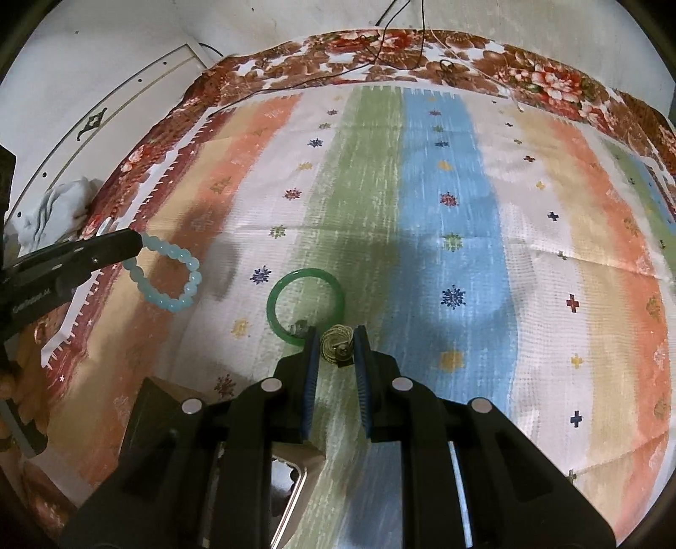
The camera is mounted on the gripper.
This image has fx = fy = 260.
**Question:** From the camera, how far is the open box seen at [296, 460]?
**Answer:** 12.2 cm

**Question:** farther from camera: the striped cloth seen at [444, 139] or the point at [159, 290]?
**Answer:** the striped cloth seen at [444, 139]

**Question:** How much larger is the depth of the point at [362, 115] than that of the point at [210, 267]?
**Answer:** 11.5 cm

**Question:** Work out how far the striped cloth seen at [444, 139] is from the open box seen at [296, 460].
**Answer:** 41.8 cm

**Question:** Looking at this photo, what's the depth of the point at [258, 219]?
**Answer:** 30.8 cm

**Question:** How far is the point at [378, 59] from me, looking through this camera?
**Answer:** 53.7 cm

